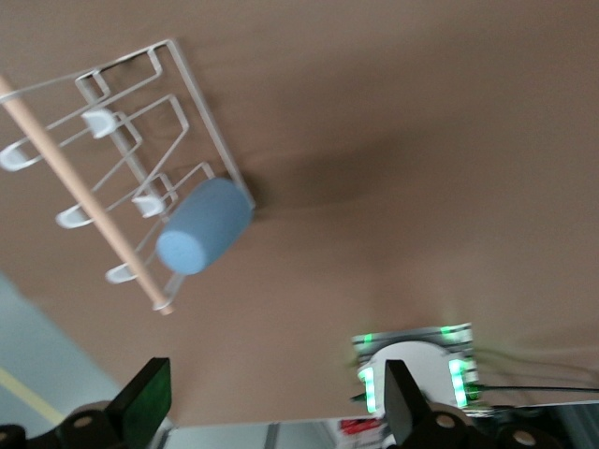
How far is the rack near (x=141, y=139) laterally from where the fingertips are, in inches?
left 7.7 inches

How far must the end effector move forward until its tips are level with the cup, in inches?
8.3 inches

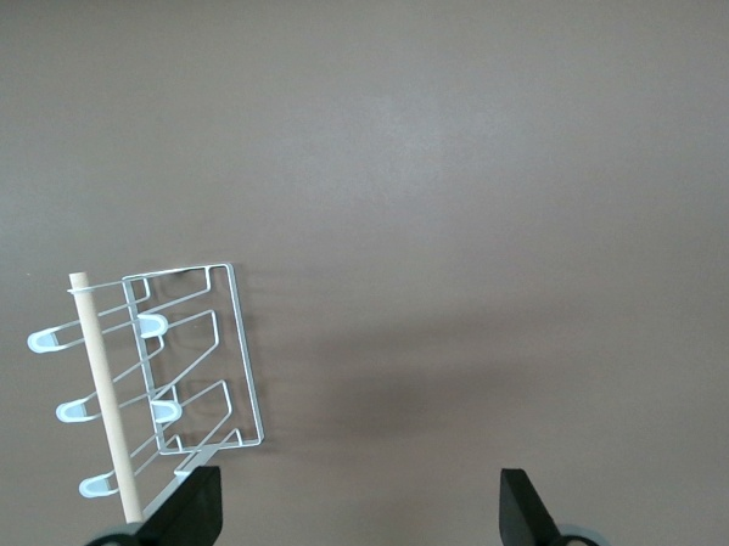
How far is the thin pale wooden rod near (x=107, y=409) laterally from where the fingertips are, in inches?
left 9.5 inches

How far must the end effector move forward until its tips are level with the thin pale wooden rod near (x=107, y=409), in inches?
9.5 inches

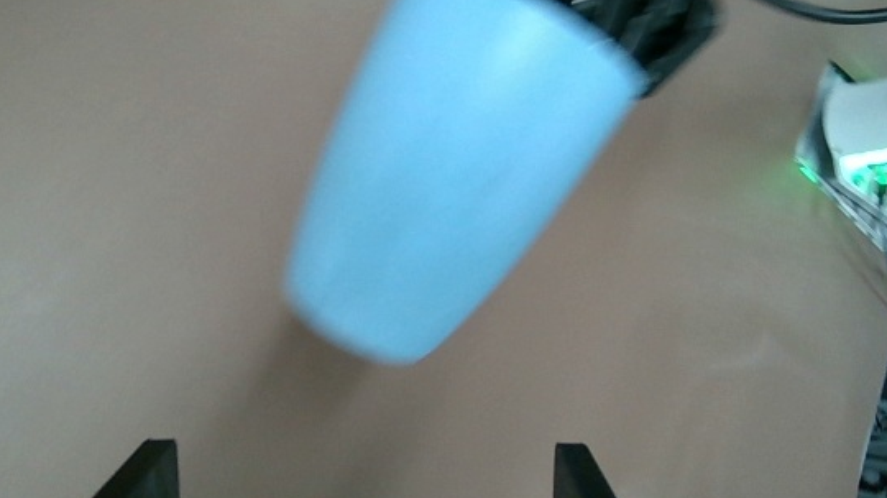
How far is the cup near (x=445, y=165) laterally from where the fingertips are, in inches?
right 0.9 inches

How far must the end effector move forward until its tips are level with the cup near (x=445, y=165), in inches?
2.4 inches

